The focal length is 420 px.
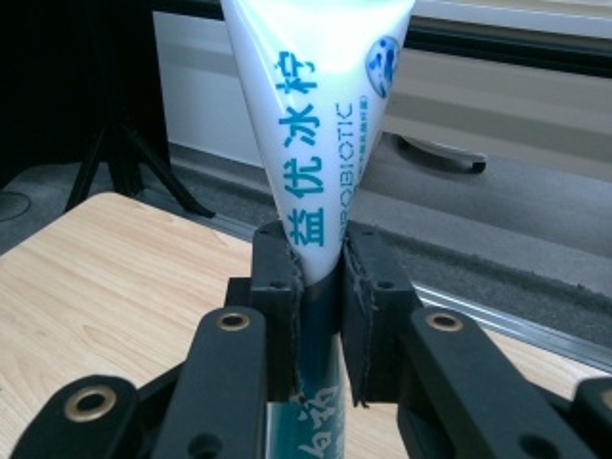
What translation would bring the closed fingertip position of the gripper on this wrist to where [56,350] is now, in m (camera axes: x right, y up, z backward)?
(-0.228, -0.104, -0.249)

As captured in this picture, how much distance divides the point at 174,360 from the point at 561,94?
120.5 cm

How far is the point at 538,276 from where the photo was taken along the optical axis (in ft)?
4.47

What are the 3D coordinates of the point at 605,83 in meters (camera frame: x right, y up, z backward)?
(0.750, 0.368, -1.093)

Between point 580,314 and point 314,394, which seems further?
point 580,314

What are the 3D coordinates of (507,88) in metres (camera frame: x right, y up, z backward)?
(0.554, 0.388, -1.182)

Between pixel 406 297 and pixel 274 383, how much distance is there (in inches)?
1.17

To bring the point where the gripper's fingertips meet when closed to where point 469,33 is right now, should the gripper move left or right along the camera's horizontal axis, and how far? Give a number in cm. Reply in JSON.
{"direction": "right", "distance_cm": 33.8}

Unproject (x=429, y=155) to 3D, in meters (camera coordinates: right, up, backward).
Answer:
(0.560, 0.337, -1.944)

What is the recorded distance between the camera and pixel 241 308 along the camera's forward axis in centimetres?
7.3

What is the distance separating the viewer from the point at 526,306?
1.26 meters

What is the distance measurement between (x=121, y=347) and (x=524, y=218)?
1578 mm

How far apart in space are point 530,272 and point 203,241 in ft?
4.00

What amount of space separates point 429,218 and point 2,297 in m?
1.39

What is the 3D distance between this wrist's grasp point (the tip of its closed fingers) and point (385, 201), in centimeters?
156.3

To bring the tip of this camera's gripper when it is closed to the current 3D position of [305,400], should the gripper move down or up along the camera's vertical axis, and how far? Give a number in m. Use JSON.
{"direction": "down", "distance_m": 0.032}

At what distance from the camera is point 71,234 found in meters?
0.49

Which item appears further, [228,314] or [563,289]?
[563,289]

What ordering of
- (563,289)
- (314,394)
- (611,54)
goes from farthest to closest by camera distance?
(563,289) → (611,54) → (314,394)

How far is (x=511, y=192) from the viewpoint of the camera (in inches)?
68.60

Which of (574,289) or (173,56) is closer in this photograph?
(574,289)

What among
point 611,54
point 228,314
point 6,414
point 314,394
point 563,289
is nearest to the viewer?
point 228,314

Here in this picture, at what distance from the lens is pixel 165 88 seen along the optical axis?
5.322ft

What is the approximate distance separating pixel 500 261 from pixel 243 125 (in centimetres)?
102.3

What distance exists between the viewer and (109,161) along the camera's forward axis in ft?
4.80

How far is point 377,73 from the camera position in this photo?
3.14 inches

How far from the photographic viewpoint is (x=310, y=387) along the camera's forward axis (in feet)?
0.31
